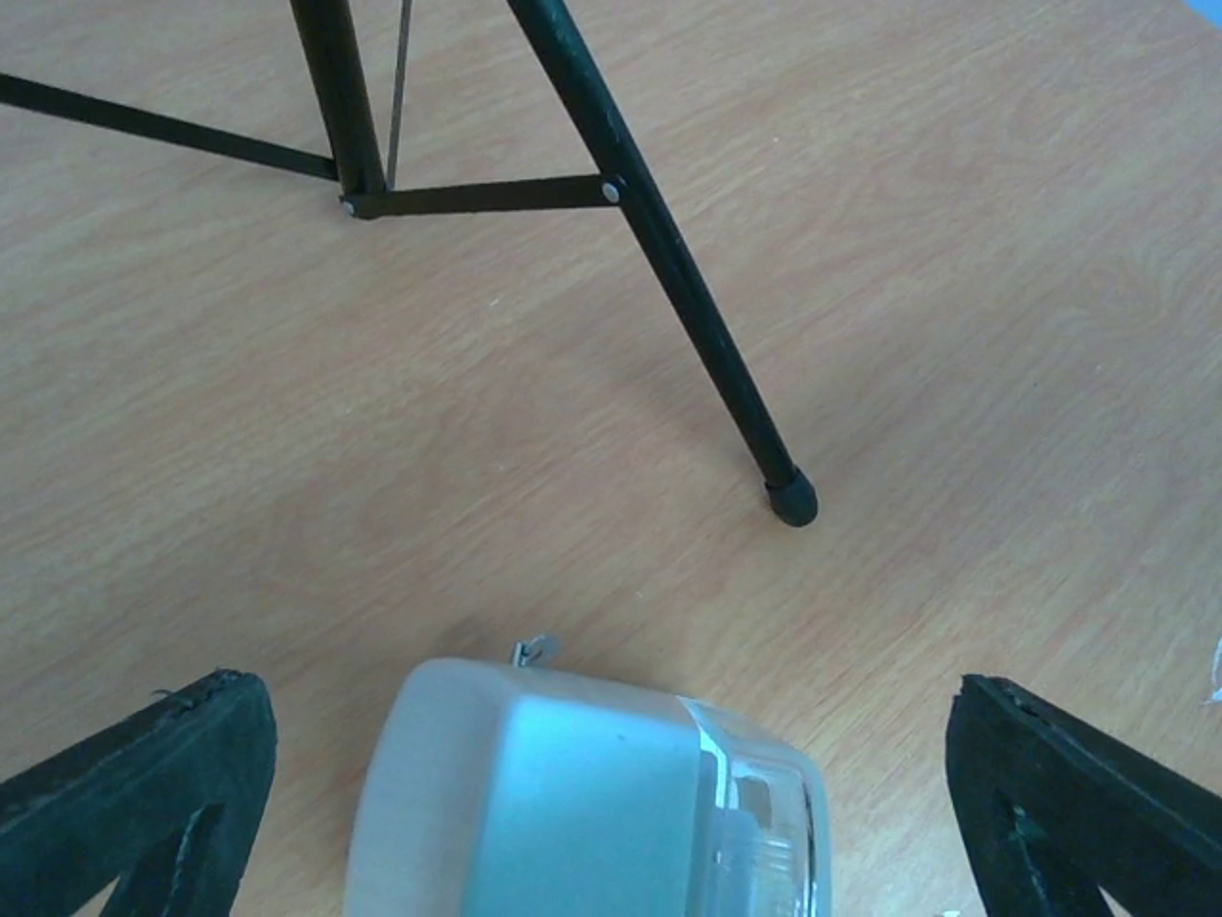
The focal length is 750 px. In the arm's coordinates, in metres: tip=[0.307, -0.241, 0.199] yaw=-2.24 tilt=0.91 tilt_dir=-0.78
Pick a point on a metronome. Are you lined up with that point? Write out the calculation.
Metronome: pixel (573, 803)
Going straight down, the gripper lands at: (609, 717)
Gap right in the image: about -0.005 m
Gap up in the image: about -0.010 m
Image right, in the arm's axes = (cos(yaw), sin(yaw)) = (cos(-2.24), sin(-2.24)) = (-0.620, -0.784)
Image up, in the arm's axes = (-sin(yaw), cos(yaw)) = (0.784, -0.620)
Move = gap right * image right + gap up * image up = -0.005 * (-0.620, -0.784) + (-0.010) * (0.784, -0.620) = (-0.005, 0.010) m
Goal = tip + move = (0.307, -0.241) + (-0.005, 0.010) = (0.302, -0.231) m
Distance to move = sqrt((-0.005)^2 + 0.010^2) = 0.011 m
Lined up (within 0.02 m)? 0.011 < 0.02, so yes
